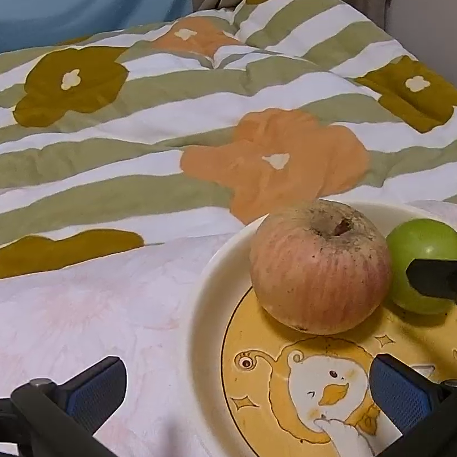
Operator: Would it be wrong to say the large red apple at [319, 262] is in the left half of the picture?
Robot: Yes
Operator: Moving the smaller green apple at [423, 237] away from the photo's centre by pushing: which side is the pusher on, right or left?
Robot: Left
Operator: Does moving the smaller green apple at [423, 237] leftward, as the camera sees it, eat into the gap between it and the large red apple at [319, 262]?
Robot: Yes
